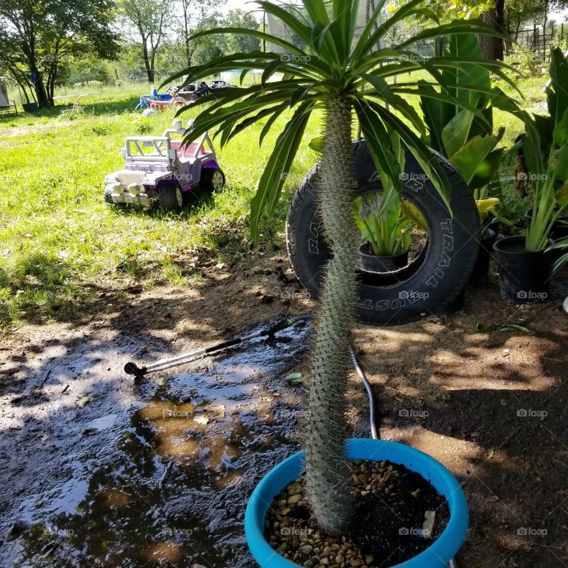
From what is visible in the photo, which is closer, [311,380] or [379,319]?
[311,380]

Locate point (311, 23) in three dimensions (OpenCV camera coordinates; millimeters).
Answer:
(79, -746, 1502)

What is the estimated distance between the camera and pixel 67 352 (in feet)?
12.2

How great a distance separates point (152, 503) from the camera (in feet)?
7.57

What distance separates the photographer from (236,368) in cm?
331

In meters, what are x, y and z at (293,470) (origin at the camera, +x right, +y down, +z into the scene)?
(0.03, 0.68, 1.92)

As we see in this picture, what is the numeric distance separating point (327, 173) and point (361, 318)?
6.70 ft

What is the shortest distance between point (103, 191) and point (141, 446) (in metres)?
5.34

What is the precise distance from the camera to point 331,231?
4.99ft

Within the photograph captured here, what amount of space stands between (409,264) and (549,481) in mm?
1972

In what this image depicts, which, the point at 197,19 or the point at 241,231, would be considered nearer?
the point at 241,231

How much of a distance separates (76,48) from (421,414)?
25.6m

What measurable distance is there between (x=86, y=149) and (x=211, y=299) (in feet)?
24.0

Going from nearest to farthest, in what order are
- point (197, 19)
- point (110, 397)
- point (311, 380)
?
point (311, 380) < point (110, 397) < point (197, 19)

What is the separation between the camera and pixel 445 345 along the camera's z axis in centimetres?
320

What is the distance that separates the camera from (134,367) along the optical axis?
3199 millimetres

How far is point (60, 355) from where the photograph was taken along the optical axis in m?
3.68

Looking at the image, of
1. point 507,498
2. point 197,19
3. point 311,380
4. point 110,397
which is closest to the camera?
point 311,380

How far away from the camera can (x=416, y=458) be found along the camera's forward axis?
185cm

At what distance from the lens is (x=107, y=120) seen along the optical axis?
1353 cm

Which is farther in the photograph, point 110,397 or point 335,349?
point 110,397

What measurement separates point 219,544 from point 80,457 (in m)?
0.99

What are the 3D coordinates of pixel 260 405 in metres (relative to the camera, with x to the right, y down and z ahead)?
(-0.13, 0.67, 2.91)
